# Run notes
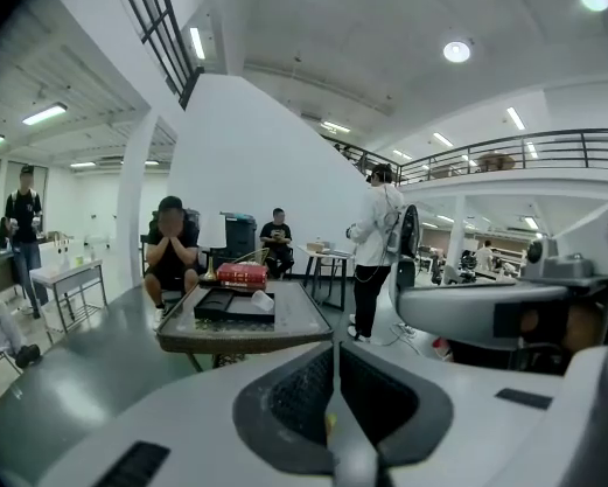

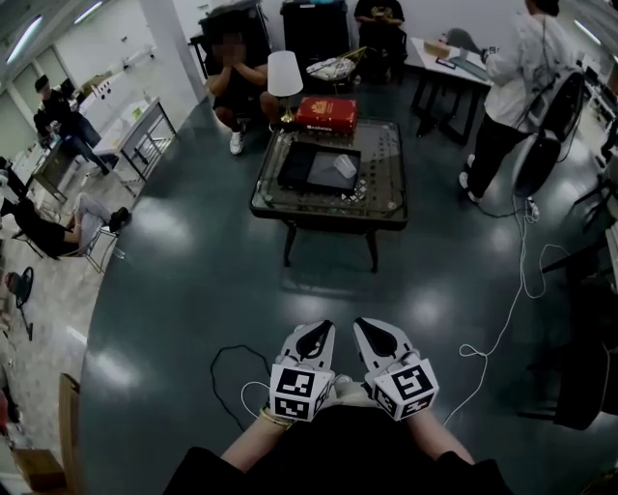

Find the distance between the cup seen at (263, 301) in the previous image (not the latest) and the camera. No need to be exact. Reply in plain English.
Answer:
Roughly 0.7 m from the viewpoint.
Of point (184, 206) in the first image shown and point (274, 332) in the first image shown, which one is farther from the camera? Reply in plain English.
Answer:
Point (184, 206) in the first image shown, by depth.
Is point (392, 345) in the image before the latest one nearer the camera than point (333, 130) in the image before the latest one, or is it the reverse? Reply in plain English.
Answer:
Point (392, 345) in the image before the latest one is in front.
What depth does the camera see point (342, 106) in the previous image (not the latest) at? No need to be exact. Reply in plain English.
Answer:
Its depth is about 4.9 m.
